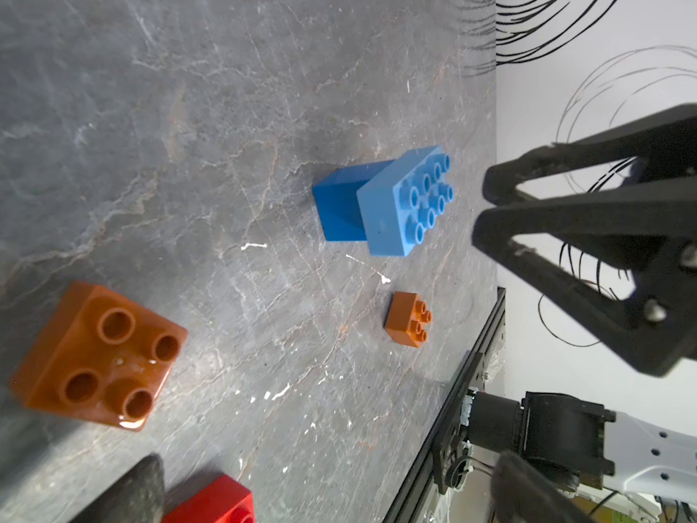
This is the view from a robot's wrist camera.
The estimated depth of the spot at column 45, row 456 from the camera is nine centimetres.
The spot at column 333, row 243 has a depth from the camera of twenty-one centimetres.
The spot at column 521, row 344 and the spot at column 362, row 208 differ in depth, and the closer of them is the spot at column 362, row 208.
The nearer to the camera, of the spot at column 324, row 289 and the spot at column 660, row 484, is the spot at column 324, row 289.
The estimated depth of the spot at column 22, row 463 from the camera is nine centimetres.
